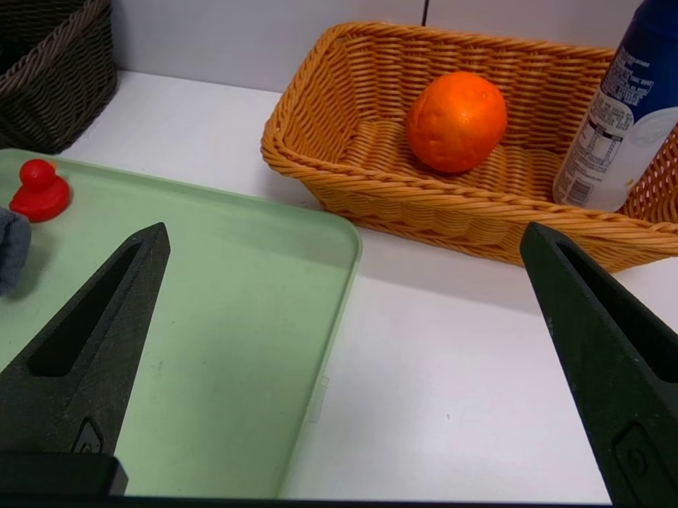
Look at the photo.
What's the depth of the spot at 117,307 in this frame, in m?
Close to 0.083 m.
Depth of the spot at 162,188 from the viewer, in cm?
39.4 cm, roughly.
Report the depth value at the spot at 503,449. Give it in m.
Depth: 0.273 m.
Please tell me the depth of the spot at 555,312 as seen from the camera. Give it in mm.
102 mm from the camera.
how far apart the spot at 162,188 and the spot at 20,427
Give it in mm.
Roughly 362 mm in a straight line.
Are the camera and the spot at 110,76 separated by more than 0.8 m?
no
